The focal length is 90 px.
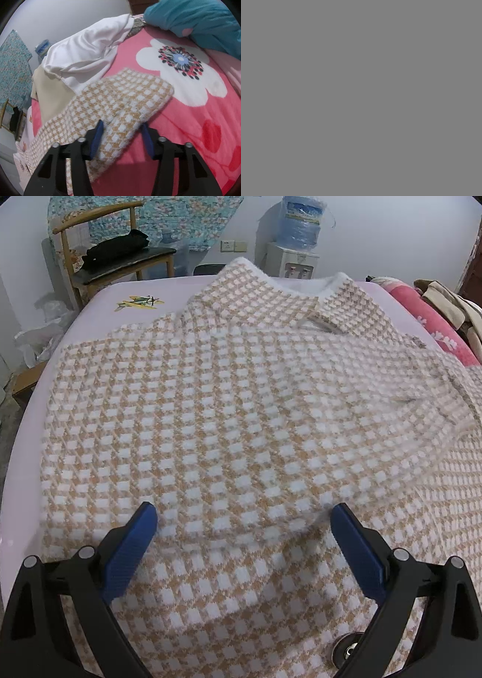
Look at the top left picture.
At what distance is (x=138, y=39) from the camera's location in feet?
0.917

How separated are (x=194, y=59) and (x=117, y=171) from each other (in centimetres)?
28.9

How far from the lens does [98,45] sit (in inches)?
8.78

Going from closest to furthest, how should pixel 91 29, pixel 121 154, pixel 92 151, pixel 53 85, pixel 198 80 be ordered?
1. pixel 92 151
2. pixel 121 154
3. pixel 198 80
4. pixel 53 85
5. pixel 91 29

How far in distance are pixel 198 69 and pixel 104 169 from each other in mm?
254

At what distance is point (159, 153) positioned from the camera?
0.060 meters

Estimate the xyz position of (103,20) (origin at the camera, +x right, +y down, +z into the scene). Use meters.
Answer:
(-0.087, -0.359, 0.303)

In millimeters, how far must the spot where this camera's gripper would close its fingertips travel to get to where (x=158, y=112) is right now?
53

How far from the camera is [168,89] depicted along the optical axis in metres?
0.118

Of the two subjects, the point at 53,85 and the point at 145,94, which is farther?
the point at 53,85

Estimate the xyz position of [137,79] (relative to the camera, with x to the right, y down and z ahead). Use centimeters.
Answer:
(2.3, -3.2, 14.5)

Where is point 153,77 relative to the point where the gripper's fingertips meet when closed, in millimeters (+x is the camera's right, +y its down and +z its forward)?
(47, -70, 7)

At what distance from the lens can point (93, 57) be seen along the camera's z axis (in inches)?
7.74

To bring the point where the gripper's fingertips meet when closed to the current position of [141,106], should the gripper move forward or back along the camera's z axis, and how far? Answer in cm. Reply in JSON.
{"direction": "back", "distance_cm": 2.1}

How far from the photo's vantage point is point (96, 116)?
0.397 ft

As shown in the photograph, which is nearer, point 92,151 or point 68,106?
point 92,151

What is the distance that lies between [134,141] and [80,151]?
0.252 ft

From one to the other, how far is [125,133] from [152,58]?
0.192m

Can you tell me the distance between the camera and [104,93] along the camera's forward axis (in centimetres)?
13.7

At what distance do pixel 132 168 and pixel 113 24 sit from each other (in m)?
0.409

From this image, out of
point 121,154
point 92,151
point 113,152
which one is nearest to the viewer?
point 92,151

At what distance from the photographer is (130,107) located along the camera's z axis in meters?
0.111

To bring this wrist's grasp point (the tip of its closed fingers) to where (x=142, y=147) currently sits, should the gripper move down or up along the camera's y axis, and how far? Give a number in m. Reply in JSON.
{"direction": "down", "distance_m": 0.027}

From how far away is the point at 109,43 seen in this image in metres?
0.261

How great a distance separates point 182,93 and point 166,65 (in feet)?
0.272

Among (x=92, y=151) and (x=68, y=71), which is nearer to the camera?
(x=92, y=151)

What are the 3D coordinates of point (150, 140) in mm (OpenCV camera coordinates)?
(25, 38, 77)
